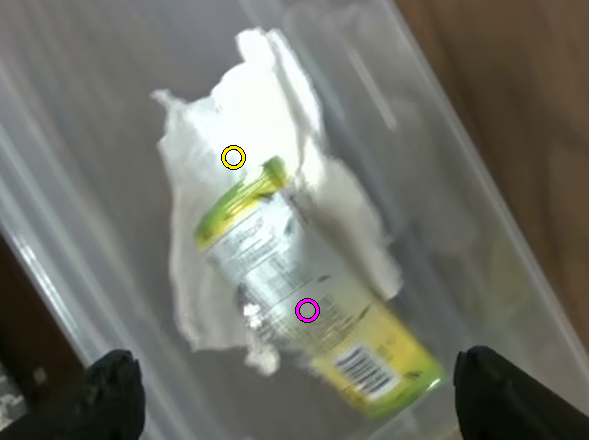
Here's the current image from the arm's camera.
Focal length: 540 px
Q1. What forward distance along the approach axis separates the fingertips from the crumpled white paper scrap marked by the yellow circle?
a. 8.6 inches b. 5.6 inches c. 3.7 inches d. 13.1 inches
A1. b.

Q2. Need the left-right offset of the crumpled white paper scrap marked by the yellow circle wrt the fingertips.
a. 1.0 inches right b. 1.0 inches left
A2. b.

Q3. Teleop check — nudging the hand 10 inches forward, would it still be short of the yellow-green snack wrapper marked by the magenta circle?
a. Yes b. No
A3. b.

